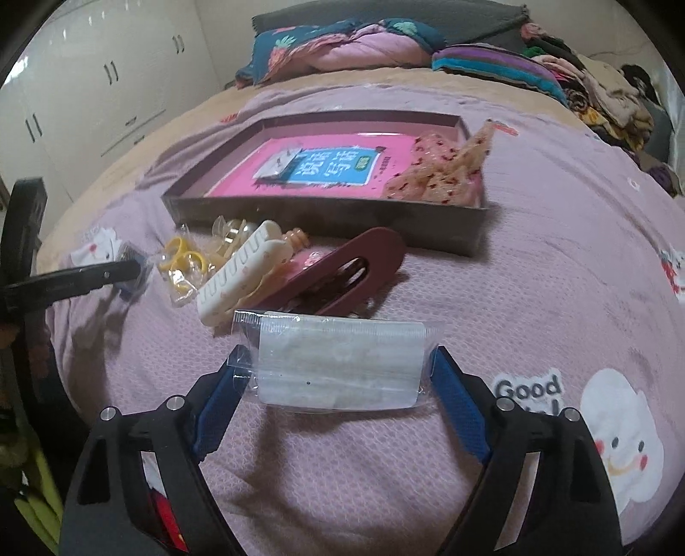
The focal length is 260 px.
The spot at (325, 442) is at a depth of 0.11 m.
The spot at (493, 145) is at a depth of 0.28 m.
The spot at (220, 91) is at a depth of 2.10 m.
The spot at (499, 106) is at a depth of 0.41 m.
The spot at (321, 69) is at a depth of 0.98 m.
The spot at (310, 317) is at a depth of 0.10 m.
